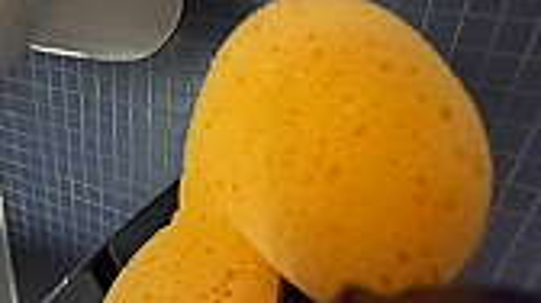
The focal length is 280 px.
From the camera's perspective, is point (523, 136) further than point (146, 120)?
No

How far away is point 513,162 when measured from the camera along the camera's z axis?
1.569 ft

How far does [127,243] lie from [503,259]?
27.29 inches

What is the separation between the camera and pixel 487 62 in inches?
17.80

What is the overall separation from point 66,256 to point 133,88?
0.653m

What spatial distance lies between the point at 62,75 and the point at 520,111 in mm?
978

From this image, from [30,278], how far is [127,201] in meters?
0.615

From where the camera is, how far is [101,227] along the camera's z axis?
0.831m

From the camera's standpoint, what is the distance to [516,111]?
0.458m

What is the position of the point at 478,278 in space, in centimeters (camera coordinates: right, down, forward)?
(42.2, 24.4, 54.6)

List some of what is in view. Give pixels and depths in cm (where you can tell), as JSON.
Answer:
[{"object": "blue-tiled floor", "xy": [88, 146], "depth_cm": 76.0}, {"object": "sponge", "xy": [339, 146]}]

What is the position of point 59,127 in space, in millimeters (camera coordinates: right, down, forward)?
(-565, -74, 777)

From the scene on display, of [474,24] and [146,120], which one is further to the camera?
[146,120]

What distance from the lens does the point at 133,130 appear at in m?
0.694

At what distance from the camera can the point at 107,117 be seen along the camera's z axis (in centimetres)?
70.9

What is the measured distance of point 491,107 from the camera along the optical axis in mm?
467

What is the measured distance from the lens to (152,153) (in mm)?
696

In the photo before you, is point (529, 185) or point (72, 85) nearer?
point (529, 185)
